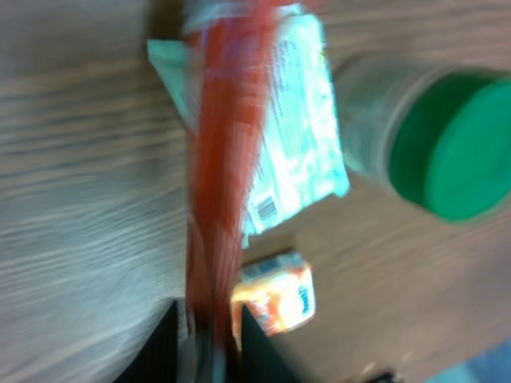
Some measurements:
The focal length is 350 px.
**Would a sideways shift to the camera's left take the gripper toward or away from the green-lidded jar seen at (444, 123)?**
Away from

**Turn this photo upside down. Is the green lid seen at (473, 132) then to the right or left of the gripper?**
Left

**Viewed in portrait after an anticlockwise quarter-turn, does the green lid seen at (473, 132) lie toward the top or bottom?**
Top

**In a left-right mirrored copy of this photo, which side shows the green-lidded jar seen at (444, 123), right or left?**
Left

